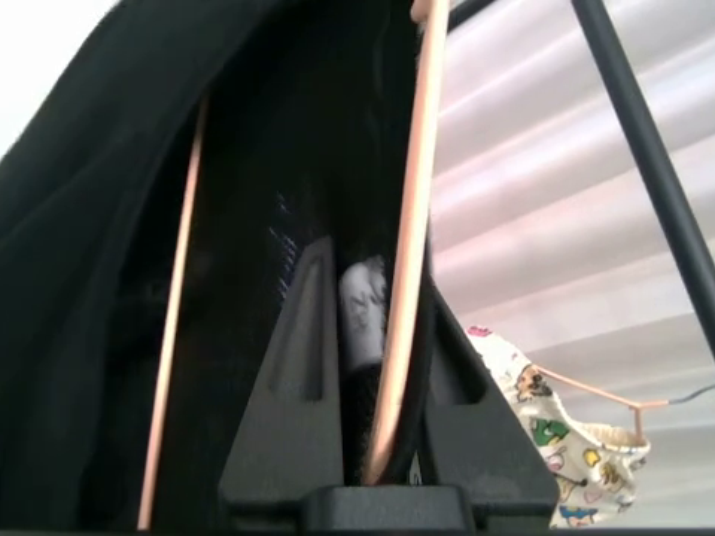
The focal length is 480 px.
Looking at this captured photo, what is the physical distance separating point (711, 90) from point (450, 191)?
571 millimetres

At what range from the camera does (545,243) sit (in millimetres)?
1149

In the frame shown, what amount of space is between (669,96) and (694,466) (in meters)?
0.714

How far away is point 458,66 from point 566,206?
50.2cm

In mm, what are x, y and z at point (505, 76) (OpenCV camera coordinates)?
(372, -486, 1248)

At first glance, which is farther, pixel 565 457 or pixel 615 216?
pixel 615 216

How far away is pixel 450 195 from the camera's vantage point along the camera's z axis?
1326 millimetres

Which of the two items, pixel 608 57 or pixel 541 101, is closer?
pixel 608 57

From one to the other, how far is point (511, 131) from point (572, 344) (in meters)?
0.531

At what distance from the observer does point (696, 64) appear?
985 mm

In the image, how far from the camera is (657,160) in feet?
1.575

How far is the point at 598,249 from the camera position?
3.532ft

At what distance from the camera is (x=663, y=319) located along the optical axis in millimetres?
983

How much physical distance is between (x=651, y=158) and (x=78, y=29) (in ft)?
4.767

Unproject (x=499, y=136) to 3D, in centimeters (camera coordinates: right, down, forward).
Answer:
(35.6, -33.4, 124.6)

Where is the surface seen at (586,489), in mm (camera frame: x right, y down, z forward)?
(247, 240, 541)

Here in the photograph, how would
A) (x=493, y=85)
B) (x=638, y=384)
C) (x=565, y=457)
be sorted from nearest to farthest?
(x=565, y=457) → (x=638, y=384) → (x=493, y=85)

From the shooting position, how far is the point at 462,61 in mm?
1331

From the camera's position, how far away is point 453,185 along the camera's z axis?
1.322m

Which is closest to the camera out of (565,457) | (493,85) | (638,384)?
(565,457)

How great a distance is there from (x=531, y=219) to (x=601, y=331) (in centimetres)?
29.5

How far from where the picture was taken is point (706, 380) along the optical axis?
3.043 ft

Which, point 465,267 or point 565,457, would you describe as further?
point 465,267
